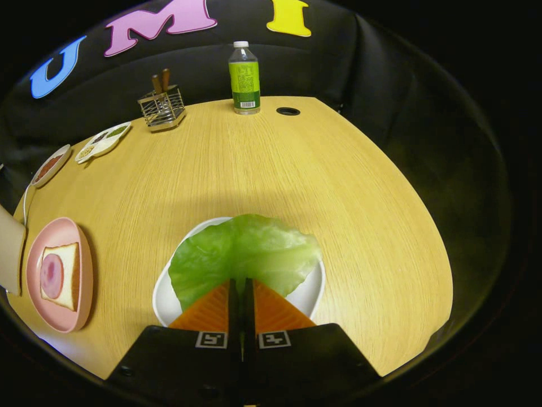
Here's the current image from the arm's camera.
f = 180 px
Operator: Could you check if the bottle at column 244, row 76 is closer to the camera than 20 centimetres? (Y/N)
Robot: N
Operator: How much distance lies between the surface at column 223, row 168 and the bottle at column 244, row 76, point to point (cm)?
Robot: about 24.0 centimetres
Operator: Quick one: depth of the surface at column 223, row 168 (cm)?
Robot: about 25.4 centimetres
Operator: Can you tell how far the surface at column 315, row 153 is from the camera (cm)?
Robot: about 28.2 centimetres
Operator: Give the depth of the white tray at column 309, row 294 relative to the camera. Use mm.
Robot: about 147 millimetres
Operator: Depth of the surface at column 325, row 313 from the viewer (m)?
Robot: about 0.140 metres
